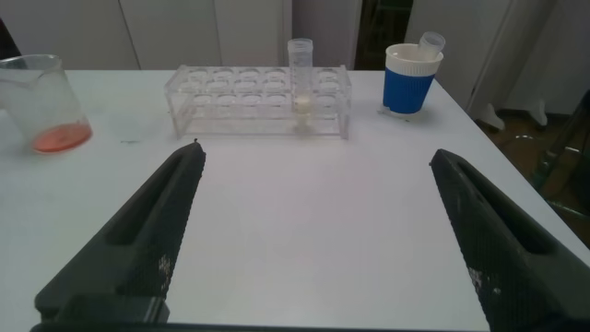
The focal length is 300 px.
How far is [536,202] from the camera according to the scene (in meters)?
0.319

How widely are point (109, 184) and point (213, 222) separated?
0.470ft

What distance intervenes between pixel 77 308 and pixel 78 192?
1.103ft

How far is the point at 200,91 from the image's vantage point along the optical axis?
1.275ft

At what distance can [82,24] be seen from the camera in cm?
121.0

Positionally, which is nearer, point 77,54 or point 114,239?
point 114,239

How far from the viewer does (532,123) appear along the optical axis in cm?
171.1

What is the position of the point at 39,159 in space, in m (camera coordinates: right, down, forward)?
(-0.326, -0.013, 0.380)

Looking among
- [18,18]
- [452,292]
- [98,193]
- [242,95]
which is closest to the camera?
[452,292]

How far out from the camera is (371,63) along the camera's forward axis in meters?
2.500

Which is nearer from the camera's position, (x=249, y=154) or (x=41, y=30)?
(x=249, y=154)

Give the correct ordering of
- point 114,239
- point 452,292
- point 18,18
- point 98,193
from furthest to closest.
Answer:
point 18,18
point 98,193
point 452,292
point 114,239

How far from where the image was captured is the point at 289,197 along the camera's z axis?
0.326m

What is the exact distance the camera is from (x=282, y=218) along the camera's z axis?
304 millimetres

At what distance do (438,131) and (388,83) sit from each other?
10.0 centimetres

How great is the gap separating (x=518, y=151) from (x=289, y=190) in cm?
164.6

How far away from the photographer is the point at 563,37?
4.960 ft

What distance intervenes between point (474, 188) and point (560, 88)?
2172 mm

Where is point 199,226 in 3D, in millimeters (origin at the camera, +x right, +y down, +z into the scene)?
(-92, 56, 296)

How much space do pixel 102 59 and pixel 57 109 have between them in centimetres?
117.4

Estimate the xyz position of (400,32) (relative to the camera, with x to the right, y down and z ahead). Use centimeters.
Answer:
(95.2, -120.9, 263.0)

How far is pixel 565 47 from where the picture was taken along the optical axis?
153.4 cm

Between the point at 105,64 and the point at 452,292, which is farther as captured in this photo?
the point at 105,64
